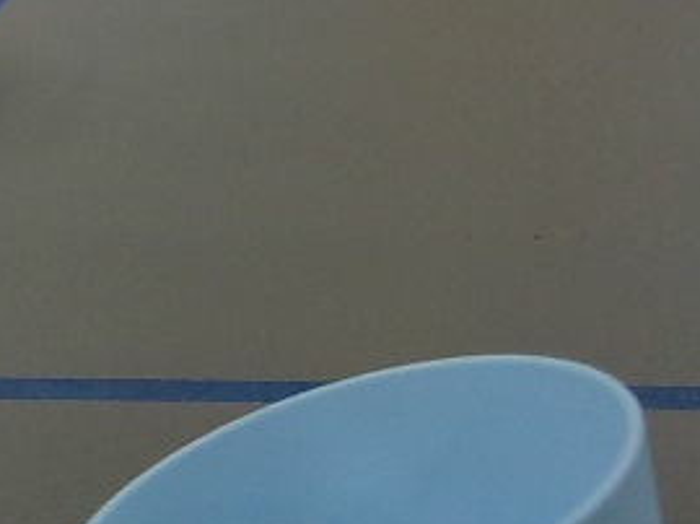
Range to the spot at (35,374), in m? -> The camera is 0.331 m from the spot at (35,374).
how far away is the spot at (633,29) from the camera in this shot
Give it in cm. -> About 54.8 cm from the camera.
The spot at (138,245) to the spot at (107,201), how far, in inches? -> Roughly 1.4 in.
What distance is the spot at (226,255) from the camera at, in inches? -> Close to 15.2 in.
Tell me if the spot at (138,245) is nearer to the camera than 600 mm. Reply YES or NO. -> YES.
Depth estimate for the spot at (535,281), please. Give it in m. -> Close to 0.367 m.
